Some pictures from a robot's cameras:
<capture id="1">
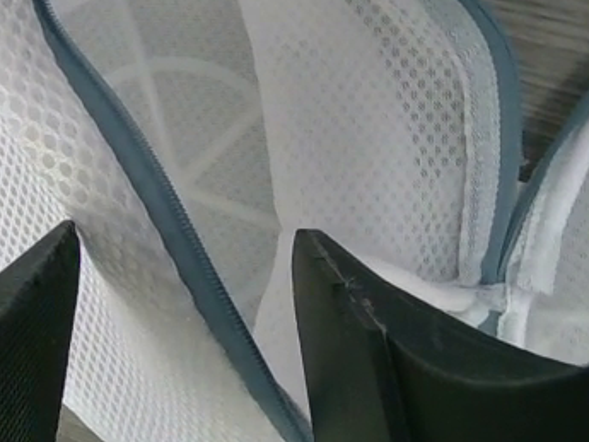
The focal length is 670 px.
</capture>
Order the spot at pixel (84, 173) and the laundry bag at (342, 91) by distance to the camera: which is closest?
The spot at pixel (84, 173) is the nearer one.
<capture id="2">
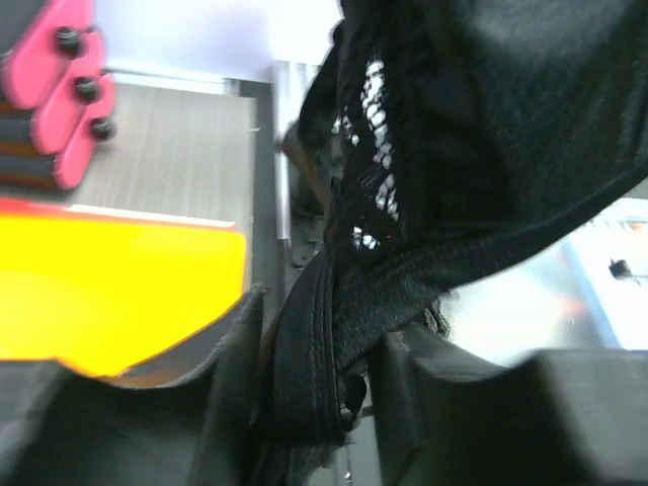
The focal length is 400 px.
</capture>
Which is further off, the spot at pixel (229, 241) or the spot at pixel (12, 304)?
The spot at pixel (229, 241) lies farther out.
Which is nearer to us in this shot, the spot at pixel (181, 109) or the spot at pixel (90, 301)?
The spot at pixel (90, 301) sits closer.
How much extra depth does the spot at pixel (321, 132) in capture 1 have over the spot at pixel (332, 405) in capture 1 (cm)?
Something like 8.1 cm.
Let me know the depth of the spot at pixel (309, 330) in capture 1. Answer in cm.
The depth is 13.6 cm.
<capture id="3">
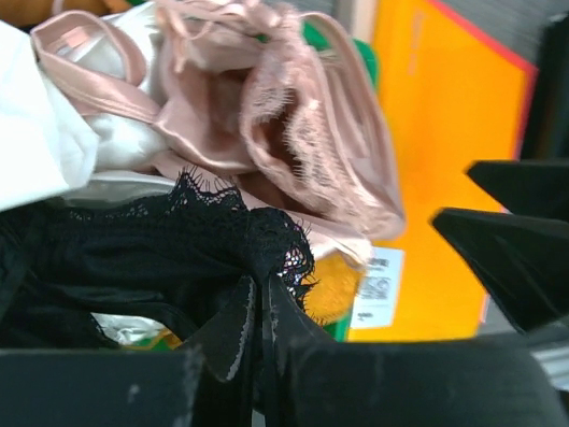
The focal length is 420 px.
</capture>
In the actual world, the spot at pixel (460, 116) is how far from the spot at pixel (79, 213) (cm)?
Estimated: 37.5 cm.
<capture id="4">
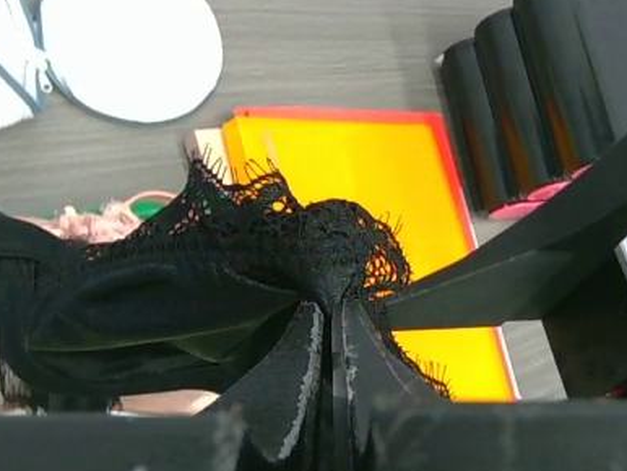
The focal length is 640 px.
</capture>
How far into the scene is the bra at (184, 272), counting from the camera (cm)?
Approximately 15.6 cm.
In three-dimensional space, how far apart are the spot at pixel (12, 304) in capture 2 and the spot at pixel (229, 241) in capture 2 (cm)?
I'd say 21.6 cm.
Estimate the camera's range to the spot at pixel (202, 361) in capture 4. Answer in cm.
Looks like 17.9 cm.
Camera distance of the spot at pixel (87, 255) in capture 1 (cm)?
Looks like 15.1 cm.
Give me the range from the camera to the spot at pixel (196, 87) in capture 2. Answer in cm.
Roughly 65.1 cm.
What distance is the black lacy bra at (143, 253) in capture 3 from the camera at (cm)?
Around 16.9 cm.
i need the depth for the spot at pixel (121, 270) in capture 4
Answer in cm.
16.5 cm, roughly.
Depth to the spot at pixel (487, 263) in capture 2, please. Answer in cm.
The camera is 10.3 cm from the spot at pixel (487, 263) in capture 2.
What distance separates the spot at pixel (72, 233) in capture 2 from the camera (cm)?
43.1 cm, roughly.
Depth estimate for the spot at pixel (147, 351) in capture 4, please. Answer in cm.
Roughly 18.1 cm from the viewpoint.
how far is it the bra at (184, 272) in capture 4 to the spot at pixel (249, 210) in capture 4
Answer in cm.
approx 2.3 cm
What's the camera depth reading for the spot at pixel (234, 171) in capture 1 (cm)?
I'd say 23.0 cm.
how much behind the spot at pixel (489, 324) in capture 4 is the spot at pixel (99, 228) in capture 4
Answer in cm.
by 13.3 cm
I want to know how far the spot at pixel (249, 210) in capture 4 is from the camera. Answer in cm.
I'd say 14.9 cm.
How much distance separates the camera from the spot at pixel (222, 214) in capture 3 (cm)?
It's about 15.8 cm away.
